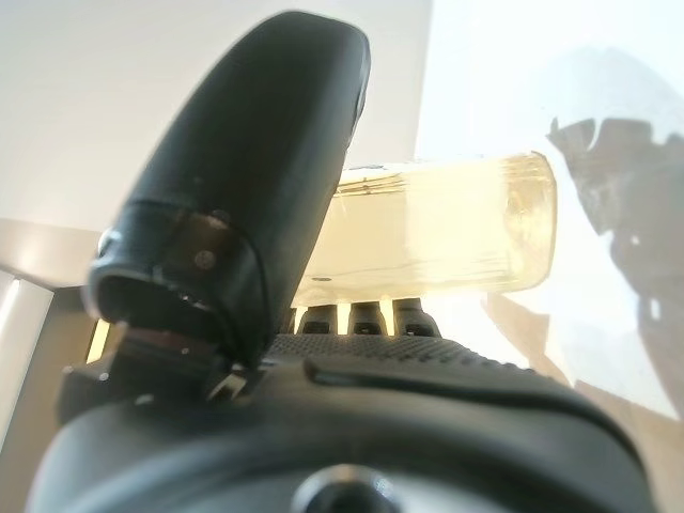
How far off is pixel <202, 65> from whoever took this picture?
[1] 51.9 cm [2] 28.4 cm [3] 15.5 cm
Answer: [2] 28.4 cm
